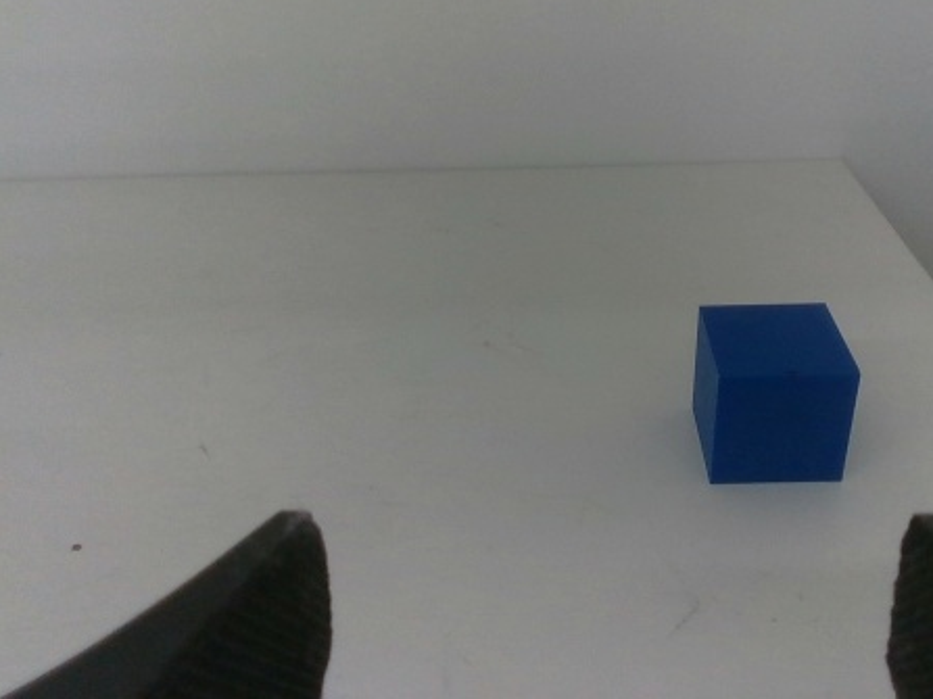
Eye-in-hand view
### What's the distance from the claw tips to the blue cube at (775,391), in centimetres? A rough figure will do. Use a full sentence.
Distance from the claw tips to the blue cube at (775,391) is estimated at 23 cm.

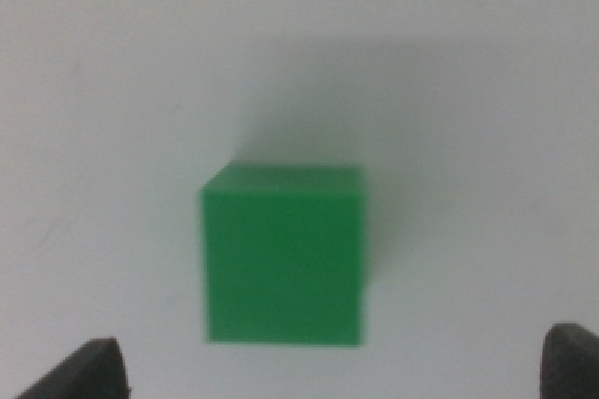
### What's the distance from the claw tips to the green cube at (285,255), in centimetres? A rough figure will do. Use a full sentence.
Distance from the claw tips to the green cube at (285,255) is estimated at 9 cm.

